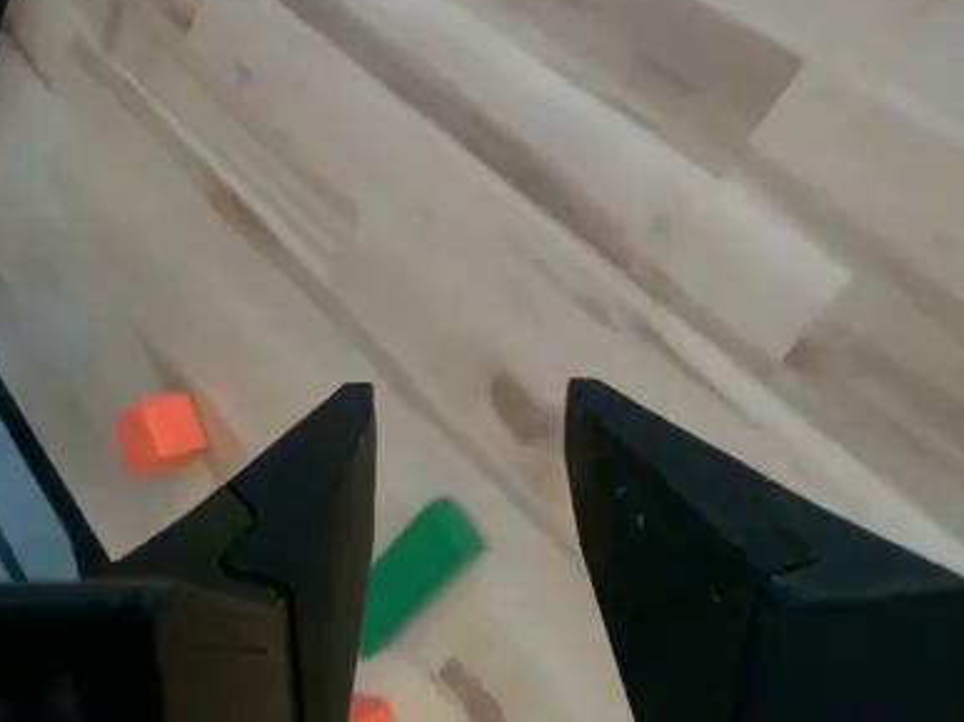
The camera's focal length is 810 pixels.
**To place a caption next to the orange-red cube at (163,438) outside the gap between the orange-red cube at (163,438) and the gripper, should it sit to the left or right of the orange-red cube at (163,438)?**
left

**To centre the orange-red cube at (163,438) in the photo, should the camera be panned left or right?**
left

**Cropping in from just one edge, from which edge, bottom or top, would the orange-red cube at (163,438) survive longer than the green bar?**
bottom

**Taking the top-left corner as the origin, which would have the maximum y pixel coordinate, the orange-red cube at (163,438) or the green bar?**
the green bar

